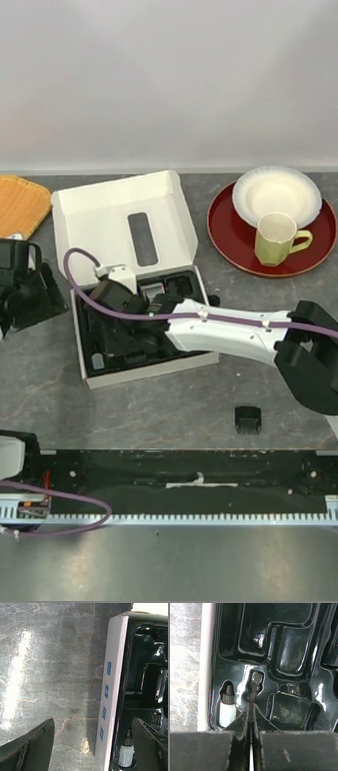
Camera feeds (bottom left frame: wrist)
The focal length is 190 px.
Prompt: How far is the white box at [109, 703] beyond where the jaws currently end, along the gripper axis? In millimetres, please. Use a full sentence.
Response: Moving straight along its axis, the tool tip reaches the level of the white box at [109, 703] after 58 millimetres.

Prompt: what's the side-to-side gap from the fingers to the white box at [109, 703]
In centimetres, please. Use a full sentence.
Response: Centering the tool tip on the white box at [109, 703] calls for a sideways translation of 1.9 centimetres right.

